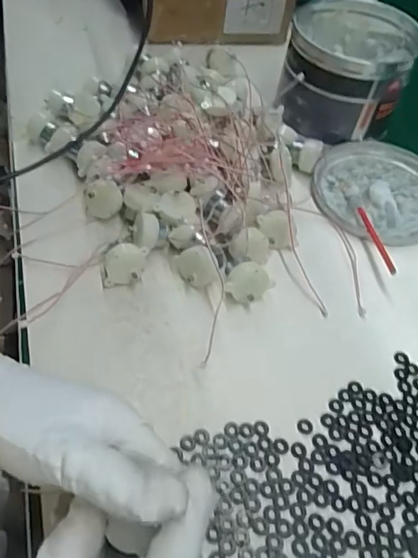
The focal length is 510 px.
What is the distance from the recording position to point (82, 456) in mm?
225

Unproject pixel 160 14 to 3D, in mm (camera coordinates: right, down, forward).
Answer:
(-60, -322, 595)

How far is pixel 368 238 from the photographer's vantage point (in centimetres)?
46.5

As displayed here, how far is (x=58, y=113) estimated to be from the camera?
50.6 centimetres

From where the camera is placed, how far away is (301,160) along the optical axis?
19.80 inches

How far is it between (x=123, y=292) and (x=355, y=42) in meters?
0.40

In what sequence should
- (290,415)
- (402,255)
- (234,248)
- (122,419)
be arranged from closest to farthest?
(122,419) < (290,415) < (234,248) < (402,255)

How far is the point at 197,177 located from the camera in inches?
17.57

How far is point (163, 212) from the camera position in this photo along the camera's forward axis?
1.408ft

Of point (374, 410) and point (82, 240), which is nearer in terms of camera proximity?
point (374, 410)

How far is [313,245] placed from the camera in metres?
0.45

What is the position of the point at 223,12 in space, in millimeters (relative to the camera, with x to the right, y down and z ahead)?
(17, -326, 602)

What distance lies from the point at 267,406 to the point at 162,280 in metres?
0.13

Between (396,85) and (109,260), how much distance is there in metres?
0.32

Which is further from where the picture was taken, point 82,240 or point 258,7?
point 258,7

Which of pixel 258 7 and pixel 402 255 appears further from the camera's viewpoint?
pixel 258 7

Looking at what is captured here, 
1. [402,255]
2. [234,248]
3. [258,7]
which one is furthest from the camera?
[258,7]

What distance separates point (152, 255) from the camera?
0.43 m

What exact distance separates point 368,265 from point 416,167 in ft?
0.49

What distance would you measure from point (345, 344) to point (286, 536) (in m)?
0.15

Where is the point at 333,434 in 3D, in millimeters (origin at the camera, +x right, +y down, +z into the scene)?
(84, 104, 361)

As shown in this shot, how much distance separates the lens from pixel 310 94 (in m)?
0.51

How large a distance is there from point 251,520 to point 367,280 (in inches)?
8.57
